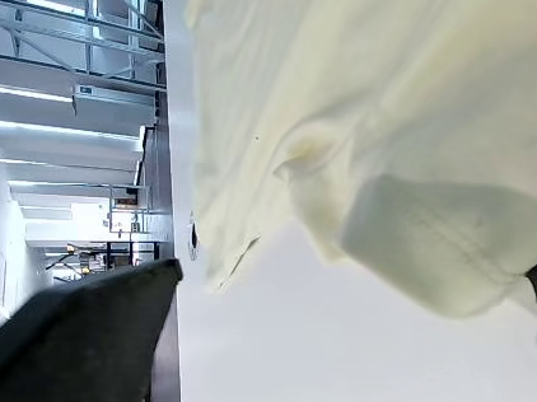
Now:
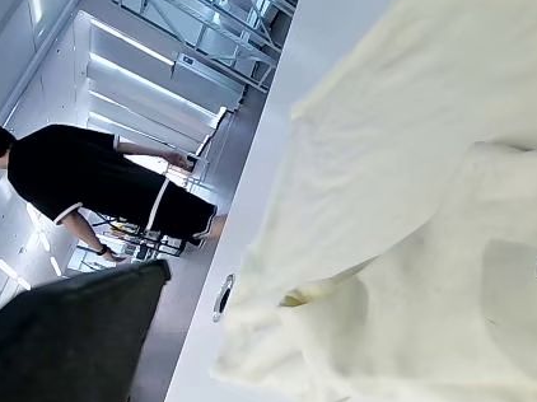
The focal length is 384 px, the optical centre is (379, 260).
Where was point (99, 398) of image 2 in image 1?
on the gripper
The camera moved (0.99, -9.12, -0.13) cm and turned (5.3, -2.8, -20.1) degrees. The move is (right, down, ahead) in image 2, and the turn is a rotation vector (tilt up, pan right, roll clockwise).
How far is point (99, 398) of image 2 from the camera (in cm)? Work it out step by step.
In image 1: it moves with the camera, so can't triangulate
Depth ≈ 7.1 cm
